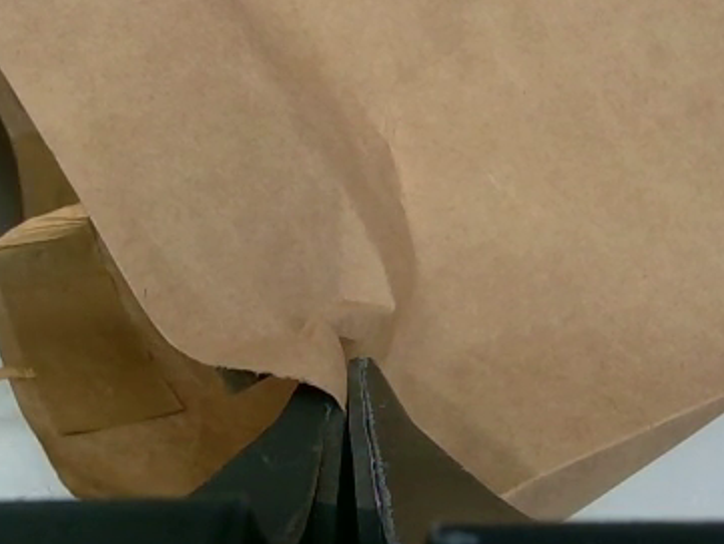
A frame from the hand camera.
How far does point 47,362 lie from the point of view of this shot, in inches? 12.1in
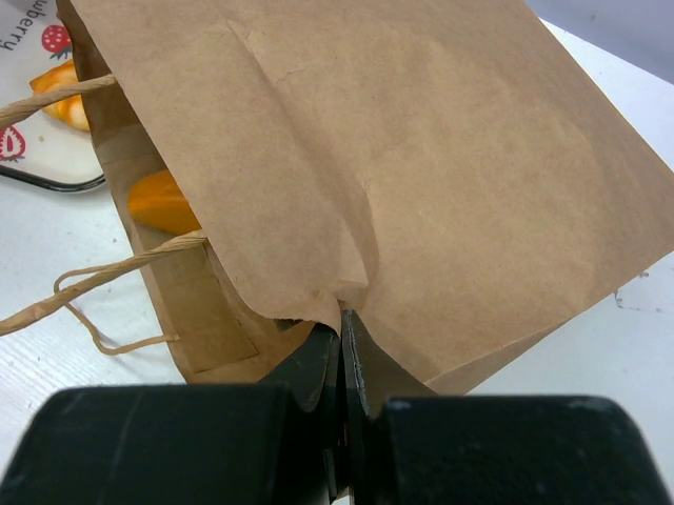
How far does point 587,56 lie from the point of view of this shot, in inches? 17.8in
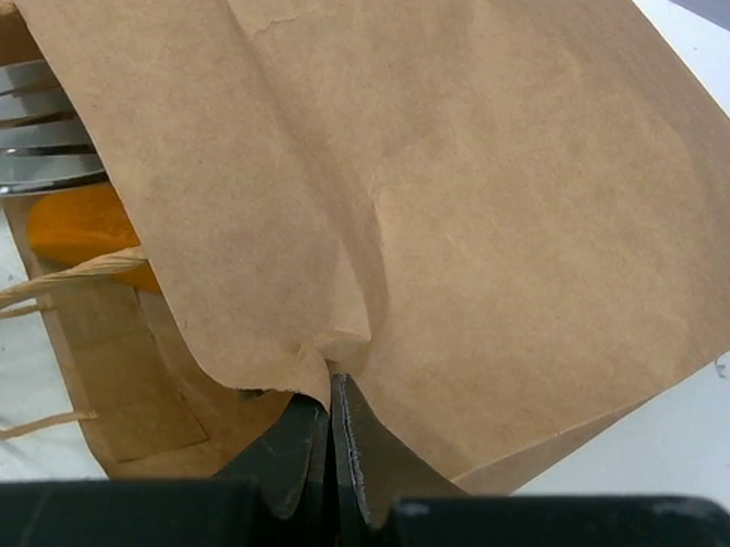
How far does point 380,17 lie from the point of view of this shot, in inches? 7.8in
